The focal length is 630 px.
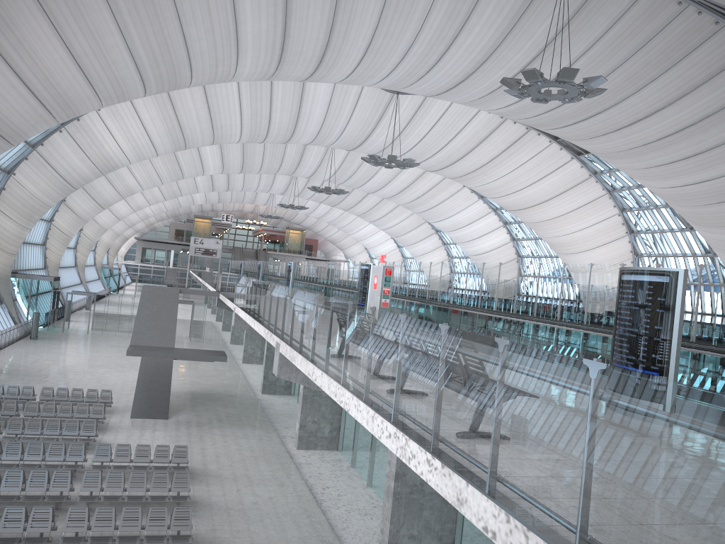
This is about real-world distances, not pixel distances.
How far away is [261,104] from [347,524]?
32.6m

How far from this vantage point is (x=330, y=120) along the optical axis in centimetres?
4547

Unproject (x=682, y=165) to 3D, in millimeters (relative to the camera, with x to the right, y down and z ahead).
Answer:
(18043, -6014, 35438)

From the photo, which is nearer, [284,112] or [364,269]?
[364,269]

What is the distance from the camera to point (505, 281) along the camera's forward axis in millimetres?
16648

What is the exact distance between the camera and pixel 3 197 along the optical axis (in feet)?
132

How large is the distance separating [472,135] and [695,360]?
40163 millimetres

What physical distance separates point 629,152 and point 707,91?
657 centimetres

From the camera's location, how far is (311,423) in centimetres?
2308

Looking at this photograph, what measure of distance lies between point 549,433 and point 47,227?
62.4 meters

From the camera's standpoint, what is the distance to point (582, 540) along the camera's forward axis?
10.6ft

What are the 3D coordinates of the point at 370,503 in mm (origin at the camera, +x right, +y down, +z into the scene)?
(237, 6715, 18240)

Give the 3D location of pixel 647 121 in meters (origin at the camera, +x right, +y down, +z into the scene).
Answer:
(14.98, -7.91, 33.00)

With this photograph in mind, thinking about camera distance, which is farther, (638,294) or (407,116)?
(407,116)

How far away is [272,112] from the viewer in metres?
43.8

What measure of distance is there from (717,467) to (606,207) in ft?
170

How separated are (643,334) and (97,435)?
1838 cm

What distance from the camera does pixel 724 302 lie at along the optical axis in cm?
999

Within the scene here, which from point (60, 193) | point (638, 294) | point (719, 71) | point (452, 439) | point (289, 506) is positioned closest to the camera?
point (452, 439)

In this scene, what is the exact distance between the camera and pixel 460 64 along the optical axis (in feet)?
99.4

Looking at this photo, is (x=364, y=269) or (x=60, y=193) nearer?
(x=364, y=269)

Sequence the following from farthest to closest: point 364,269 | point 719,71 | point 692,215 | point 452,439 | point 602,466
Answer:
point 692,215
point 719,71
point 364,269
point 452,439
point 602,466

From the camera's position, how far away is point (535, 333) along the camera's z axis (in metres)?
12.3
